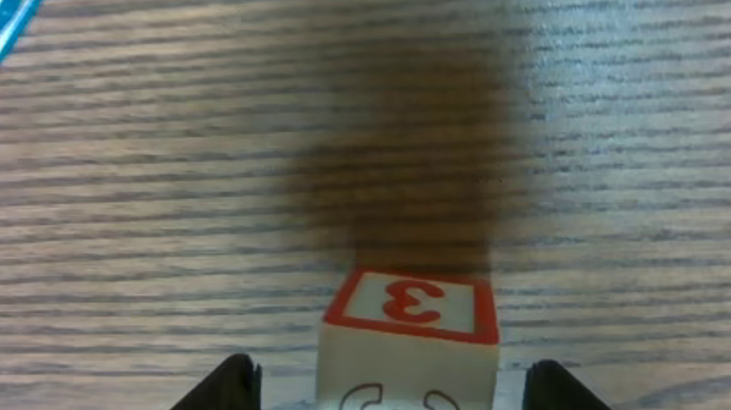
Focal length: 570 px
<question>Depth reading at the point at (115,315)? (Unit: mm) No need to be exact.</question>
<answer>134 mm.</answer>
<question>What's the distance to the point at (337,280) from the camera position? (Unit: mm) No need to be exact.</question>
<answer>124 mm.</answer>
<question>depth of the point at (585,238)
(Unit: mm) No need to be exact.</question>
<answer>113 mm.</answer>
